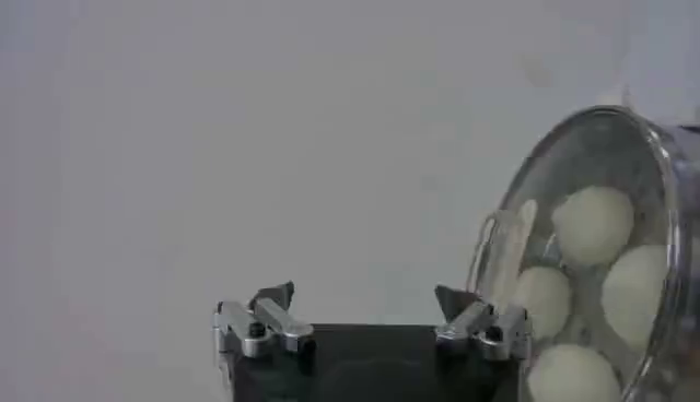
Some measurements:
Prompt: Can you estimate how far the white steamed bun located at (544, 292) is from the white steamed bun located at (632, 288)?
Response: 0.131 m

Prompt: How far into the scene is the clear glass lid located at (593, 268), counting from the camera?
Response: 0.351 m

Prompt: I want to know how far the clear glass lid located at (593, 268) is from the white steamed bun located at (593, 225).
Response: 0.046 m

